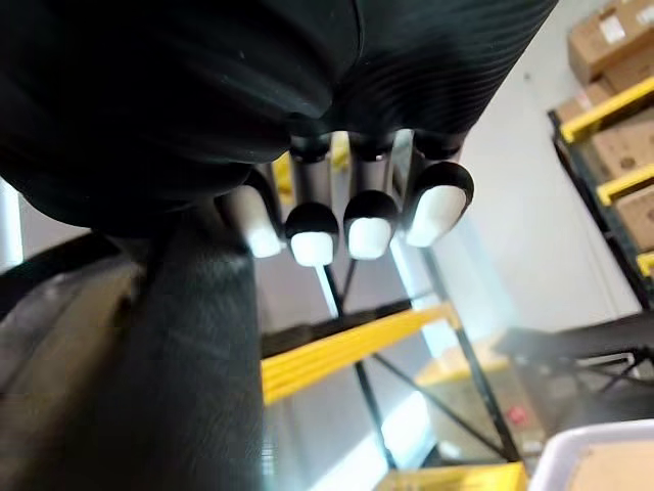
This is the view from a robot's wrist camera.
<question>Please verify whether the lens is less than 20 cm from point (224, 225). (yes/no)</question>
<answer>Yes</answer>
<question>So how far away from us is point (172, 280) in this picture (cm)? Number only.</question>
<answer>7.5</answer>
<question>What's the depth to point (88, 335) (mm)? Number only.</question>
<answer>67</answer>
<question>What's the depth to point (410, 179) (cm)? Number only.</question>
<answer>10.7</answer>
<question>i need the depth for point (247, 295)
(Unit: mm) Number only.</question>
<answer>95</answer>
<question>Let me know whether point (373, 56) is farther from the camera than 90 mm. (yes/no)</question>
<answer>No</answer>
